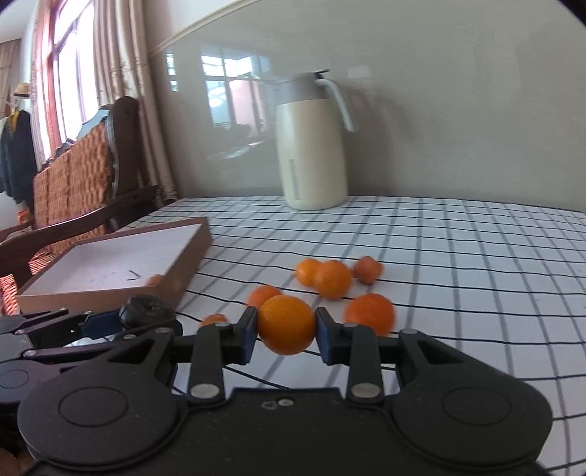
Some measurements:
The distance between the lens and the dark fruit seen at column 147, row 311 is 0.17 metres.
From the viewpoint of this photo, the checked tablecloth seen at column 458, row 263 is 0.29 metres away.
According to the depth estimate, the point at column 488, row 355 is 0.16 metres from the camera.
